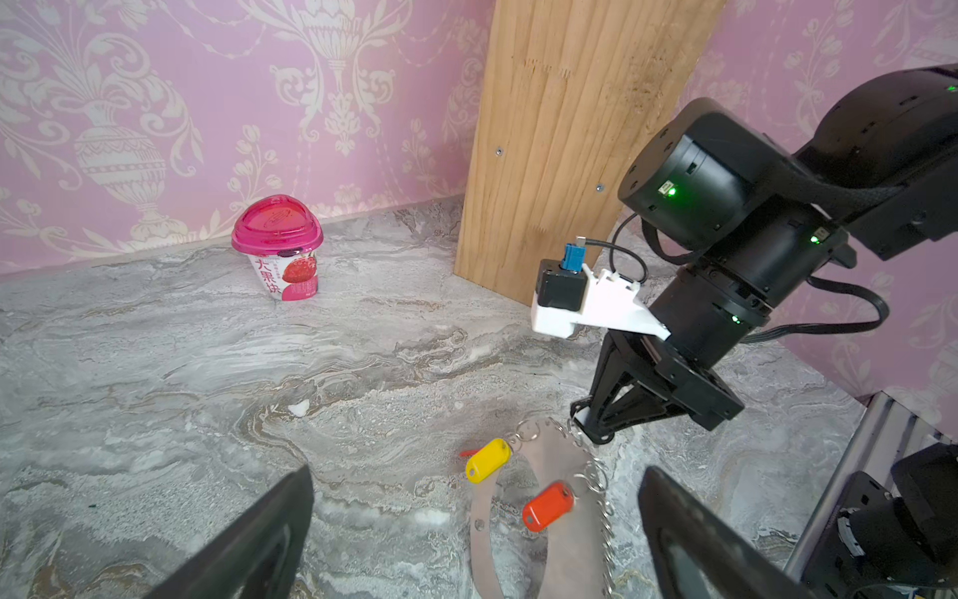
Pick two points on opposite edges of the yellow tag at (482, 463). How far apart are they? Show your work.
True span ~ 4.2 cm
Edges: (467, 475), (508, 444)
Span in pixels = sqrt((508 - 467)**2 + (475 - 444)**2) = 51 px
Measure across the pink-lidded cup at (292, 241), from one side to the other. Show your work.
True span ~ 9.6 cm
Edges: (256, 270), (319, 222)
Span in pixels = sqrt((319 - 256)**2 + (270 - 222)**2) = 79 px
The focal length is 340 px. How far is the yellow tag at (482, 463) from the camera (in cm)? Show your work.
Depth = focal length * true span / span in pixels = 340 * 4.2 / 51 = 28.0 cm
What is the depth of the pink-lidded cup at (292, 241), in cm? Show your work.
Depth = focal length * true span / span in pixels = 340 * 9.6 / 79 = 41.3 cm
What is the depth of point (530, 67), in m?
0.354
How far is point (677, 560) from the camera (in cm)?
8.0
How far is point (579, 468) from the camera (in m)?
0.269
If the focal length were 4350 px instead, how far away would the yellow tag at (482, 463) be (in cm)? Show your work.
Depth = focal length * true span / span in pixels = 4350 * 4.2 / 51 = 358.2 cm
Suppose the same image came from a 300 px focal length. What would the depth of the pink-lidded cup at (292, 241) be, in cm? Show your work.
Depth = focal length * true span / span in pixels = 300 * 9.6 / 79 = 36.5 cm
